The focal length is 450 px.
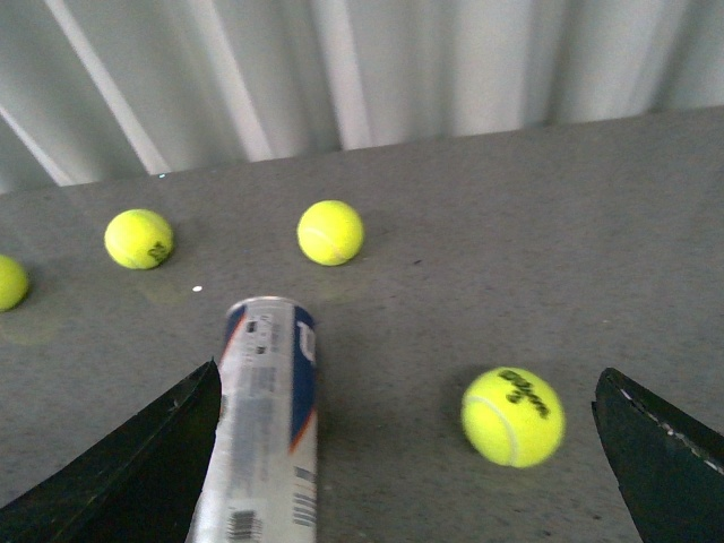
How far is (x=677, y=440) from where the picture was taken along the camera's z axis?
76 mm

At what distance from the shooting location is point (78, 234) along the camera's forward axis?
1.971ft

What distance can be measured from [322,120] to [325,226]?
9.97 inches

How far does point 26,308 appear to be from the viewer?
52.0 centimetres

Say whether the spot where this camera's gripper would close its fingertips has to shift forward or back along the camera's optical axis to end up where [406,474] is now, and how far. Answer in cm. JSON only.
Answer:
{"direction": "forward", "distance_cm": 23.3}

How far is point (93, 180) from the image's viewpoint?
686 millimetres

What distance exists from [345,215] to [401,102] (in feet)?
0.775

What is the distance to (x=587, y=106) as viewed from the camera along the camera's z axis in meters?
0.609

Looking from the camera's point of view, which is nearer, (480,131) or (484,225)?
(484,225)

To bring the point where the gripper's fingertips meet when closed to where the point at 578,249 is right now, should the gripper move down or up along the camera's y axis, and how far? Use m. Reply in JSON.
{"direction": "up", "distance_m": 0.051}

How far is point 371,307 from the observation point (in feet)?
1.460

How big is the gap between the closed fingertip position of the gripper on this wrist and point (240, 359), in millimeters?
268

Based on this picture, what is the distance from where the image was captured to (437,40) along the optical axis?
0.553 m

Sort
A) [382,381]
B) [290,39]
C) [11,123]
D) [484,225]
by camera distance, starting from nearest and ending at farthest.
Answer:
1. [382,381]
2. [484,225]
3. [290,39]
4. [11,123]

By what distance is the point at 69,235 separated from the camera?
602 mm

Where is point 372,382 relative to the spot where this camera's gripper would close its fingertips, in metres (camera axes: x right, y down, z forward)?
(0.001, 0.069, 0.288)

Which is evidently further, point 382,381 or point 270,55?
point 270,55

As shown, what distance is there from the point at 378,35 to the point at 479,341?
376 mm

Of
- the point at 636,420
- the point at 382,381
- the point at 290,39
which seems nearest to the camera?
the point at 636,420

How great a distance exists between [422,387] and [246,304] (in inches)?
6.57

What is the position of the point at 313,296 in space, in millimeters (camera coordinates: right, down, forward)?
(-50, 21, 465)

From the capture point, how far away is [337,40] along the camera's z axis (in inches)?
20.88

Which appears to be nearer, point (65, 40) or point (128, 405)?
point (128, 405)

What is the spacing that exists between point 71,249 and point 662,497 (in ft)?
2.188

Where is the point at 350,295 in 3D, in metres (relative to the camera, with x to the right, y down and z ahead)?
(-0.013, 0.019, 0.459)

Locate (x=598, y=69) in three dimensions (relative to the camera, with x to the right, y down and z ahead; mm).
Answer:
(302, -265, 570)

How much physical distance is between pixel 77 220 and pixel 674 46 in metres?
0.819
